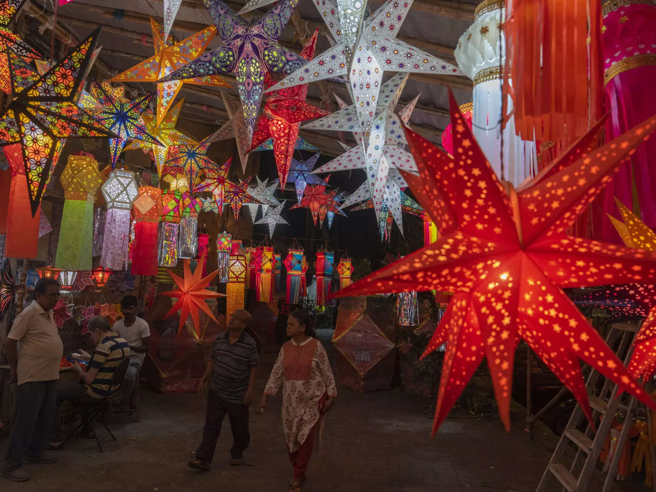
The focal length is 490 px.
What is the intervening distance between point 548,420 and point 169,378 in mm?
5611

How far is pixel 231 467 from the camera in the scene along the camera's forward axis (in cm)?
459

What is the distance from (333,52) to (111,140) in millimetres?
3005

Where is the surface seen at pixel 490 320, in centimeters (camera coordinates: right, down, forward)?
(41, 19, 124)

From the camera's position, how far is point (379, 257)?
1585cm

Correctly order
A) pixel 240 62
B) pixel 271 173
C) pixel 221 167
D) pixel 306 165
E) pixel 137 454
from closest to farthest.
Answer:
pixel 240 62
pixel 137 454
pixel 221 167
pixel 306 165
pixel 271 173

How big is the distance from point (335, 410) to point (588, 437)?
4622 mm

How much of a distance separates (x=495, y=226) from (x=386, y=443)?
5122mm

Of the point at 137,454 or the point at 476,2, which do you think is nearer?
the point at 476,2

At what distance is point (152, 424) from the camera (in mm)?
5955

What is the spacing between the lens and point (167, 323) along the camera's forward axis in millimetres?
7807

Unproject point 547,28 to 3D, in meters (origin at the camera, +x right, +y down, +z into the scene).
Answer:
(0.73, -0.72, 1.64)

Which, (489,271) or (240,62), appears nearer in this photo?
(489,271)

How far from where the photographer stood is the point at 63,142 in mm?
2687

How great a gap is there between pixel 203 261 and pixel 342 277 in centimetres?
503

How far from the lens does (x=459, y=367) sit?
123 centimetres

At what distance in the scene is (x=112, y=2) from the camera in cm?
483

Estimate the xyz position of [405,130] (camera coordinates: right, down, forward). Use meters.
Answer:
(0.20, -0.30, 1.26)

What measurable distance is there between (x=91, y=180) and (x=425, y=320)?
624 centimetres

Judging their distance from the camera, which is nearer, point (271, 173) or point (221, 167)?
point (221, 167)

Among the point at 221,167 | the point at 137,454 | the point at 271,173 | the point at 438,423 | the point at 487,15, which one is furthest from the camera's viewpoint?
the point at 271,173

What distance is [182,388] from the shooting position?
7.83 m

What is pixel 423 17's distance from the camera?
385 cm
